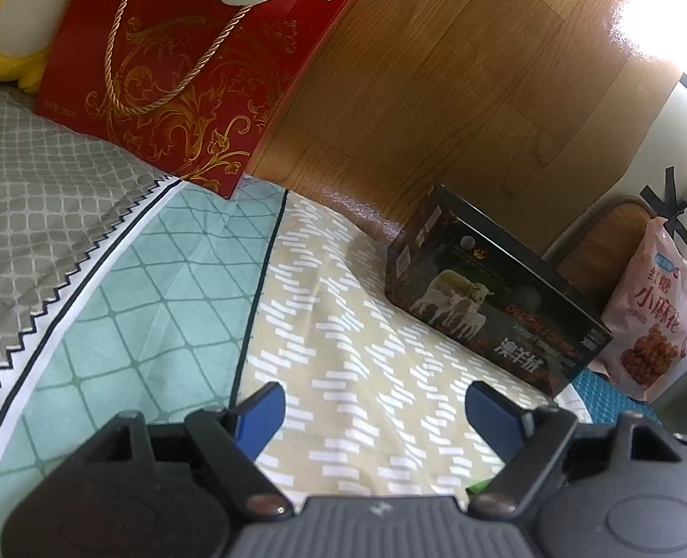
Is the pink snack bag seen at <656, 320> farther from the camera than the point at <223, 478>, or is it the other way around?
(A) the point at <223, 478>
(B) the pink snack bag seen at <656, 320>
B
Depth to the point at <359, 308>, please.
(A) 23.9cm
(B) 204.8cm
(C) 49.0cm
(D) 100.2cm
A
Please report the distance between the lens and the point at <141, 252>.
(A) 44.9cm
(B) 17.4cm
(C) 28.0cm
B
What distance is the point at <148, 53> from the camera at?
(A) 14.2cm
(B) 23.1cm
B
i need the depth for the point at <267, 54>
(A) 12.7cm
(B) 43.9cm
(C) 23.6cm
C
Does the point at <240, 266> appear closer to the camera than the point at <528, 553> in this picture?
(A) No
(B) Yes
A
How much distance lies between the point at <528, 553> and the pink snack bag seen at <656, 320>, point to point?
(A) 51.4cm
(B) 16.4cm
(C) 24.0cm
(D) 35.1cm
A
